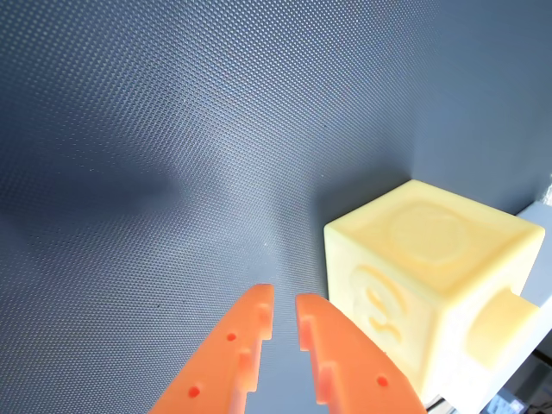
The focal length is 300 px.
**Question:** Not the pixel distance, the real one: how far is point (x=294, y=385) from the block at pixel (x=431, y=276), in cm? Format: JSON
**Answer:** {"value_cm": 21.1}

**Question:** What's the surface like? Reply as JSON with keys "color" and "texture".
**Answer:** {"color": "dark blue-grey", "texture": "finely dotted"}

**Question:** Work out how far point (x=300, y=356) is from the camera's viewpoint. In cm, please. Format: JSON
**Answer:** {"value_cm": 28.7}

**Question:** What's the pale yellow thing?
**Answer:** A block with raised markings

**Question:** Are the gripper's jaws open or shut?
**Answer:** The jaws are slightly open, with a gap between the tips.

**Question:** what depth is the block at pixel (x=431, y=276) at
In cm, please. Format: JSON
**Answer:** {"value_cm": 16.5}

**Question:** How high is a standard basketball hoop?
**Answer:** A standard basketball hoop is 10 feet (about 3.05 m) high.

